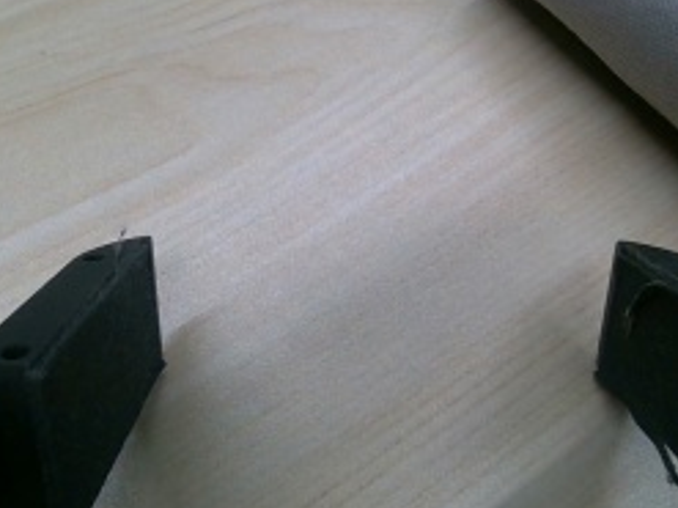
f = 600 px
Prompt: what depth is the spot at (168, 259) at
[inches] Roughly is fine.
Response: 4

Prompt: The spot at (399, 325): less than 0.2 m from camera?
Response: yes

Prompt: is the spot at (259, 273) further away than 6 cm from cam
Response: yes

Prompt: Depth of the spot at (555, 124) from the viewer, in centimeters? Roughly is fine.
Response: 13

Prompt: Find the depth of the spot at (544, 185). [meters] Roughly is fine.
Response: 0.12

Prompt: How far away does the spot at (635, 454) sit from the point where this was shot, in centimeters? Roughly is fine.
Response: 10

